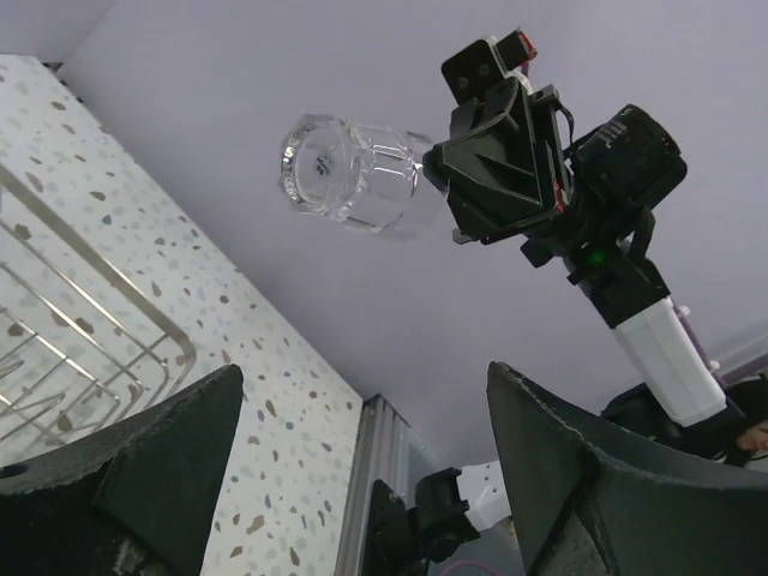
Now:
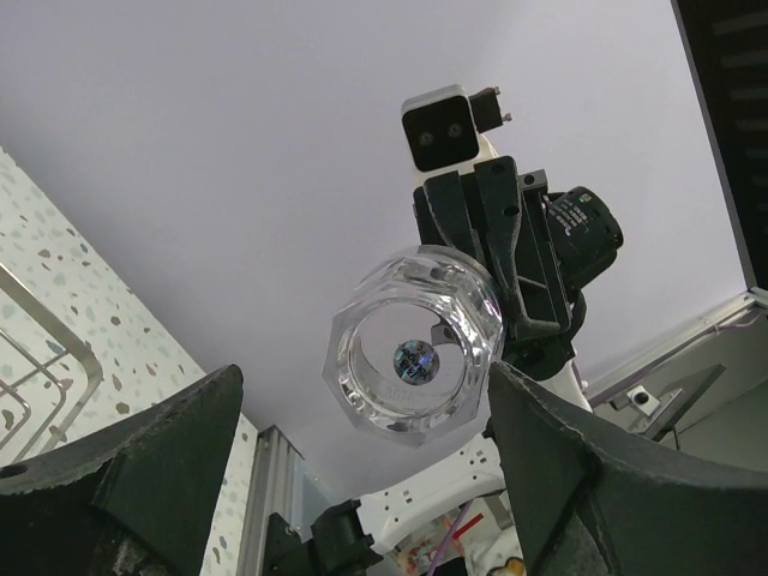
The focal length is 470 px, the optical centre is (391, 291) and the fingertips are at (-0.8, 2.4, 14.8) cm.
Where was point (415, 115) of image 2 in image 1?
[450, 65]
